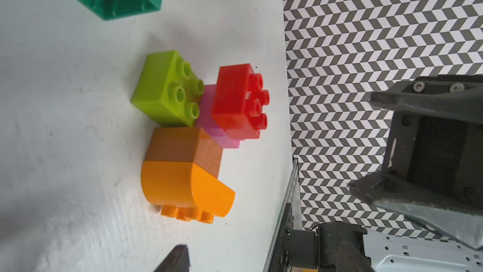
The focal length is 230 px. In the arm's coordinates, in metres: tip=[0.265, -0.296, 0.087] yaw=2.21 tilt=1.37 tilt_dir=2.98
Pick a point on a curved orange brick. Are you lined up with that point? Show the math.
Curved orange brick: pixel (179, 187)
Spot straight below the gripper: (120, 239)
Error right in the image ≈ 0.014 m
Error up in the image ≈ 0.023 m
Image right, in the arm's axes = (cos(yaw), sin(yaw)) = (cos(2.21), sin(2.21)) = (-0.597, 0.803)
Image up, in the arm's axes = (-sin(yaw), cos(yaw)) = (-0.803, -0.597)
Move = error right × image right + error up × image up = 0.014 × (-0.597, 0.803) + 0.023 × (-0.803, -0.597) = (-0.027, -0.002) m
New position = tip + move = (0.265, -0.296) + (-0.027, -0.002) = (0.238, -0.298) m
Distance to move = √((-0.027)² + (-0.002)²) = 0.027 m
Lined up (within 0.02 m)? 0.027 ≥ 0.02, so no
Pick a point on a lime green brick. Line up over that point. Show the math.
Lime green brick: pixel (170, 88)
Spot straight below the gripper: (120, 239)
Error right in the image ≈ -0.001 m
Error up in the image ≈ 0.071 m
Image right, in the arm's axes = (cos(yaw), sin(yaw)) = (cos(2.21), sin(2.21)) = (-0.597, 0.803)
Image up, in the arm's axes = (-sin(yaw), cos(yaw)) = (-0.803, -0.597)
Move = error right × image right + error up × image up = -0.001 × (-0.597, 0.803) + 0.071 × (-0.803, -0.597) = (-0.056, -0.043) m
New position = tip + move = (0.265, -0.296) + (-0.056, -0.043) = (0.209, -0.339) m
Distance to move = √((-0.056)² + (-0.043)²) = 0.071 m
Lined up before the move (within 0.02 m)? 0.071 ≥ 0.02, so no
